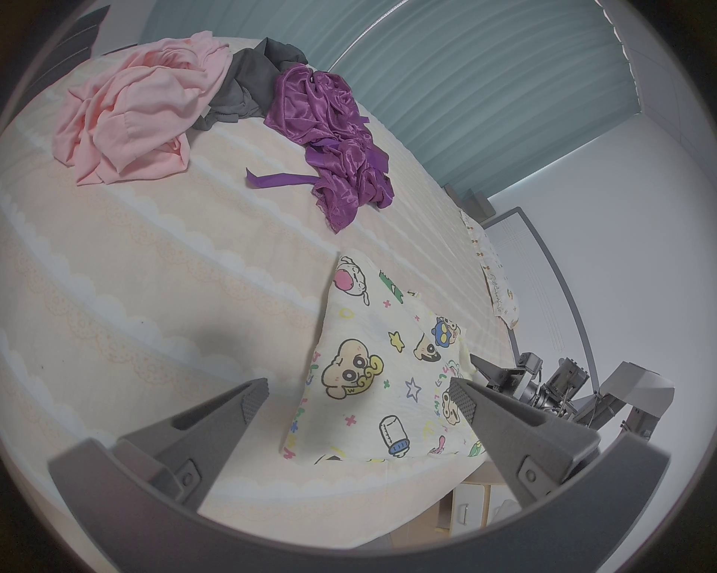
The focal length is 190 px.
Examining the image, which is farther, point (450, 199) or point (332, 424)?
point (450, 199)

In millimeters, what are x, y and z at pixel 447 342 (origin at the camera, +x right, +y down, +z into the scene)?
(132, 82, 262)

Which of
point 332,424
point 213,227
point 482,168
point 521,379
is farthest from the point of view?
point 482,168

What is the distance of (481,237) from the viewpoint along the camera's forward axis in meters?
1.04

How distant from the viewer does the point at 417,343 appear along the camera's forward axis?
0.19m

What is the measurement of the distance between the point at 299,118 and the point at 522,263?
4.988 feet

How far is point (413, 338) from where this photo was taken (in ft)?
0.62

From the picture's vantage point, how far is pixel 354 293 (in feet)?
0.59

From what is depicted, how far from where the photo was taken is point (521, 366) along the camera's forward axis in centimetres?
25.7

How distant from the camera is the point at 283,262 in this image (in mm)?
174

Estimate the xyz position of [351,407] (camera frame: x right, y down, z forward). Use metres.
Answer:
(-0.004, 0.084, 0.121)

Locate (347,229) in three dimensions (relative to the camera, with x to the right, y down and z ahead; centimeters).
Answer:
(-1.3, -7.9, 26.2)

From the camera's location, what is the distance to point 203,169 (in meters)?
0.14

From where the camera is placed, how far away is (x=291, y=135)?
0.831 feet

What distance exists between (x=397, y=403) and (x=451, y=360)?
15.6 cm

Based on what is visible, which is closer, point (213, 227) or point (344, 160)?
point (213, 227)

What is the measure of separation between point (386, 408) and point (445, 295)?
13.43 inches

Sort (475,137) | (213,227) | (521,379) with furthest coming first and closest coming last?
(475,137)
(521,379)
(213,227)

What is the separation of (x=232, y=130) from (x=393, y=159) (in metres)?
0.59

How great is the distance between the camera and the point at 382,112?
1.01 meters

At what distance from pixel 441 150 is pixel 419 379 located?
1649 mm

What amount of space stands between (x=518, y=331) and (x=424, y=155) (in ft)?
4.62

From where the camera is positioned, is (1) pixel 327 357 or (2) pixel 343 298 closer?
(1) pixel 327 357
